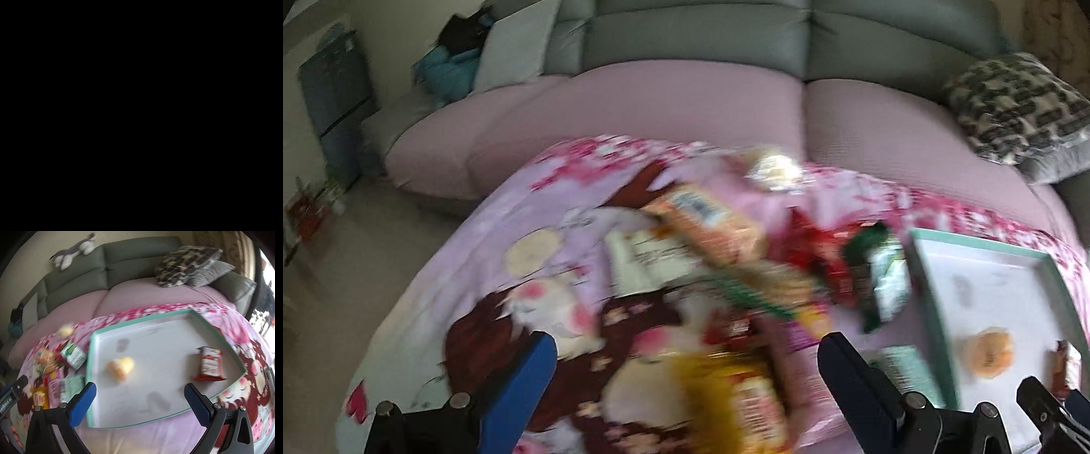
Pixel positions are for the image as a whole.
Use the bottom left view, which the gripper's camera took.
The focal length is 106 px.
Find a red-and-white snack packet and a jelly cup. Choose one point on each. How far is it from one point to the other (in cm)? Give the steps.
Red-and-white snack packet: at (210, 364), depth ≈ 15.4 cm
Jelly cup: at (121, 368), depth ≈ 16.5 cm
Offset in the image plane ≈ 15.3 cm
Depth offset = 16.5 - 15.4 = 1.1 cm
Straight-line distance = √(offset in the image plane² + depth offset²) = √(15.3² + 1.1²) = 15.3 cm
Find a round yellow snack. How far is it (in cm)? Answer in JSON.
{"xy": [66, 331], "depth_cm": 30.6}
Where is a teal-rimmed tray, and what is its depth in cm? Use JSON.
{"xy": [90, 351], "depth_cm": 21.6}
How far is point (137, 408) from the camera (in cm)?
15.5
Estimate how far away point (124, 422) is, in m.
0.141
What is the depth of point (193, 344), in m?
0.218
